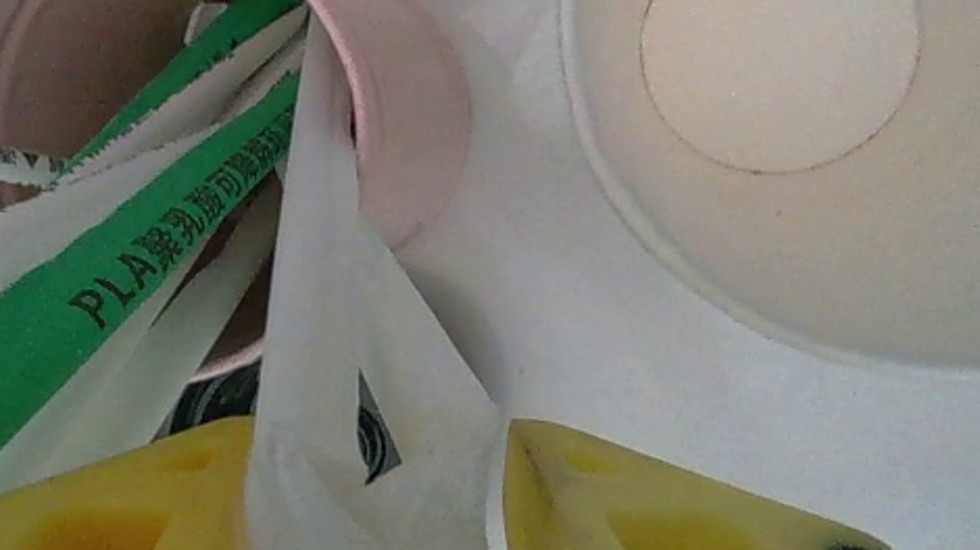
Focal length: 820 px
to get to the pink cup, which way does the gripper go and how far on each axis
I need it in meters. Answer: Left 0.074 m, up 0.017 m and forward 0.116 m.
